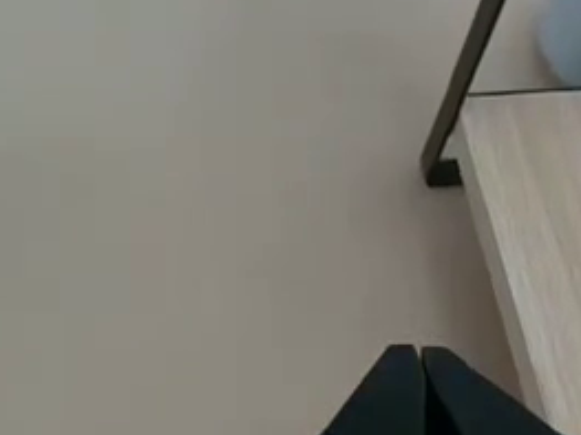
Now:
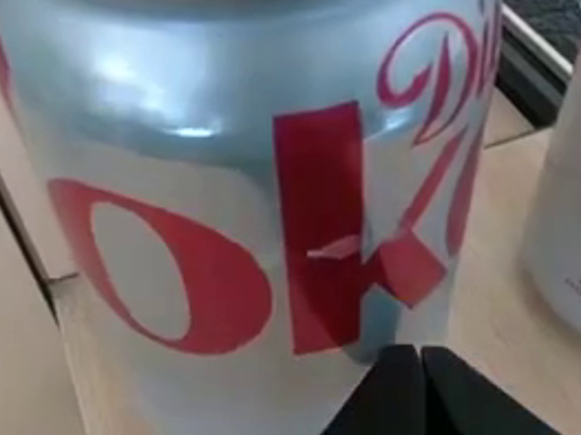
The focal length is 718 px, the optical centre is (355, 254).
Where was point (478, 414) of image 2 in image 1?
on the gripper
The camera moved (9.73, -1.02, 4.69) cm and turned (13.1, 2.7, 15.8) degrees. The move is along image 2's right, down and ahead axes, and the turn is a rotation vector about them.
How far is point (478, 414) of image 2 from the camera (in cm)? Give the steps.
Same point in image 1: it moves with the camera, so can't triangulate
Estimated depth ≈ 8.1 cm
